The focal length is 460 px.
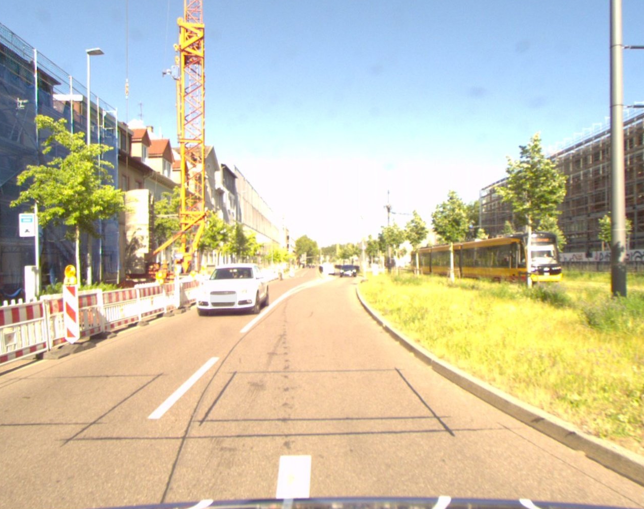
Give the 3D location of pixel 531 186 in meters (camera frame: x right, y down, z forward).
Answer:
(7.64, -2.48, 17.80)

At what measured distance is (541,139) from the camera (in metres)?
17.6

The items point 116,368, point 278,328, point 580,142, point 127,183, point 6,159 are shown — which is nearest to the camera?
point 116,368

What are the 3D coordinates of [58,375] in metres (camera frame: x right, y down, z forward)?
(-4.31, 1.96, 7.16)

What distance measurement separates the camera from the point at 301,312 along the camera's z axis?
49.8ft

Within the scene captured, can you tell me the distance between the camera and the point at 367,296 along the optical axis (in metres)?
19.7

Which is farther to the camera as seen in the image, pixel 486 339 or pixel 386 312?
pixel 386 312

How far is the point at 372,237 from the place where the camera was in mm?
67526

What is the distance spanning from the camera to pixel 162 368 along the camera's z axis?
7475mm

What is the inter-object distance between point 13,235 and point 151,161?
2190 cm

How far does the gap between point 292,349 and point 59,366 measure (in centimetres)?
421

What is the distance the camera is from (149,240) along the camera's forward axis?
2113 cm

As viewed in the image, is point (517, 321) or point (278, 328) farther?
point (278, 328)

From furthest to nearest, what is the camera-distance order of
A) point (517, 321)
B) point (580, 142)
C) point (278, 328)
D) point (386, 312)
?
point (580, 142), point (386, 312), point (278, 328), point (517, 321)

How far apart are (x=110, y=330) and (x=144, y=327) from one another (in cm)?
184

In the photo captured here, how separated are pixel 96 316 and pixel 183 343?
2.07 meters

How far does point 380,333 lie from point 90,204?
442 inches

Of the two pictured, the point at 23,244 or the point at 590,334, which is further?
the point at 23,244

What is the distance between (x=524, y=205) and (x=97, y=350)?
15723 mm

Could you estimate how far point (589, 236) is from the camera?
78120 millimetres

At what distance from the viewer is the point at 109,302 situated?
10.6 meters

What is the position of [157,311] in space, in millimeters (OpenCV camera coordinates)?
(-5094, 1765, 13724)

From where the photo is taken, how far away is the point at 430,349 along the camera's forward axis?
301 inches
